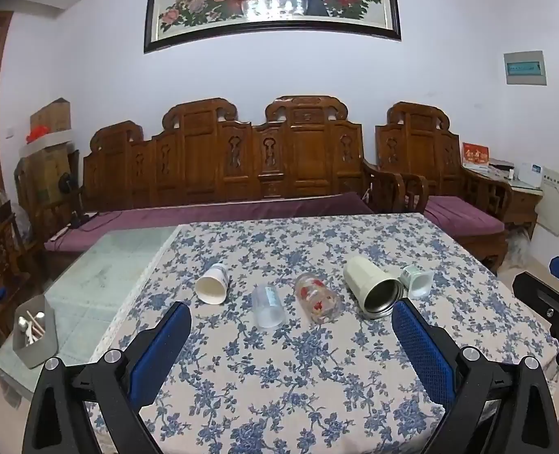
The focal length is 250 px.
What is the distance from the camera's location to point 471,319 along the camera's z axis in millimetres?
386

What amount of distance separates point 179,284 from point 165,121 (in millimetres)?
1341

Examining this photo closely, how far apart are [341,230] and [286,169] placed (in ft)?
2.655

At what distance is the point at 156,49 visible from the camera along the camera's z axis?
1279 millimetres

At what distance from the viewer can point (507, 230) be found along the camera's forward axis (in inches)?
39.63

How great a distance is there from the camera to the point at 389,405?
0.270m

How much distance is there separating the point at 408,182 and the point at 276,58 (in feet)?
3.654

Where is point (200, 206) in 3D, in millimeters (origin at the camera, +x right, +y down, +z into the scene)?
(-480, -125, 1479)

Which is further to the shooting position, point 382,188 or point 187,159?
point 187,159

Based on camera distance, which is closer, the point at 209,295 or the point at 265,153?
the point at 209,295

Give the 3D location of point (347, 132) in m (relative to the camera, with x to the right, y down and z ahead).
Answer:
(0.424, -0.603, 1.479)

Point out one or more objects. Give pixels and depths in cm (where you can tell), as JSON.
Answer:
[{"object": "cream steel-lined tumbler", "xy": [371, 287], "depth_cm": 41.7}, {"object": "bare glass tabletop", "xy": [116, 264]}, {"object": "clear plastic cup", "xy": [267, 306]}, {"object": "blue-flowered tablecloth", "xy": [292, 382], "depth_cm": 33.0}, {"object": "small white-green cup", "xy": [416, 280], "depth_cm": 47.4}, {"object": "white paper cup", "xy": [211, 285], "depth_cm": 50.2}]

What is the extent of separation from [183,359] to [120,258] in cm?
51.6

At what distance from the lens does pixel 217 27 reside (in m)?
1.240

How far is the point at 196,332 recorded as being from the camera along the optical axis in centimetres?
43.4

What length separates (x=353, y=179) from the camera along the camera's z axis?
4.996 feet

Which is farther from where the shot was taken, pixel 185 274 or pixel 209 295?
pixel 185 274

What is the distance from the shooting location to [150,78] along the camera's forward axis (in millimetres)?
1370
